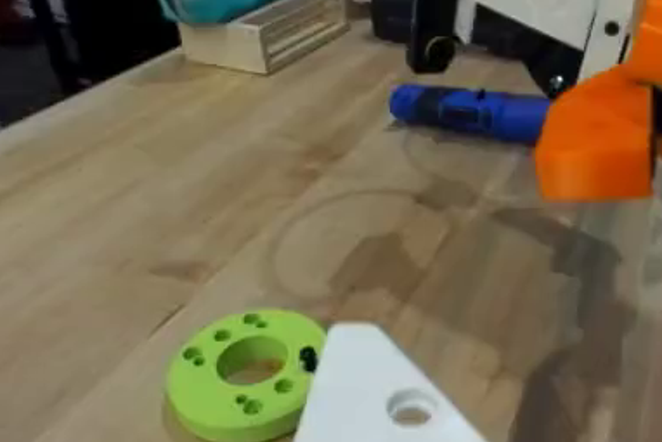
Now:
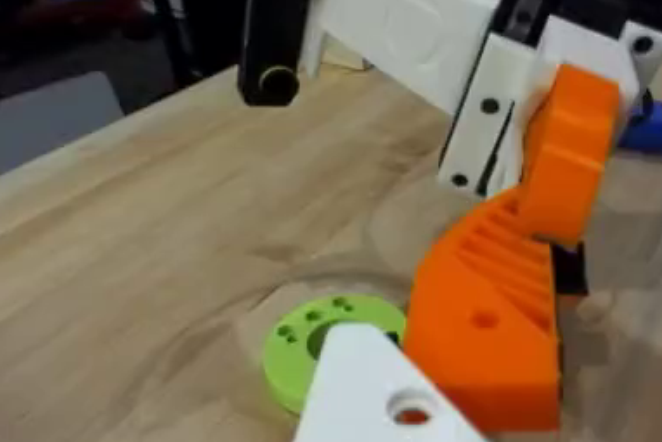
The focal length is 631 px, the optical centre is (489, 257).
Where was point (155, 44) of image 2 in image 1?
[35, 51]
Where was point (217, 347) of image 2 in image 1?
[115, 376]
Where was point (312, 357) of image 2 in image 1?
[224, 380]
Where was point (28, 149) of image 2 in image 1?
out of view
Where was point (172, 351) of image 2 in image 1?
[63, 384]
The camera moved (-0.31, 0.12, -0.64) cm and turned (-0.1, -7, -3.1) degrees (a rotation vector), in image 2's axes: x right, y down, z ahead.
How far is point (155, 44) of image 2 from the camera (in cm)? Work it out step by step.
In image 1: (35, 51)
Lens distortion: small
With the camera's turn undone = (35, 51) rotated by (0.1, 7, 3.1) degrees = (153, 44)
Disparity in x = 153 - 155 = -2 px, too small to triangulate
Depth ≈ 300.7 cm
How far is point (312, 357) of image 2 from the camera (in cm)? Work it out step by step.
In image 1: (224, 380)
Lens distortion: small
With the camera's turn undone = (224, 380) rotated by (0.1, 7, 3.1) degrees = (305, 362)
Disparity in x = 305 - 312 = -7 px, too small to triangulate
Depth ≈ 36.0 cm
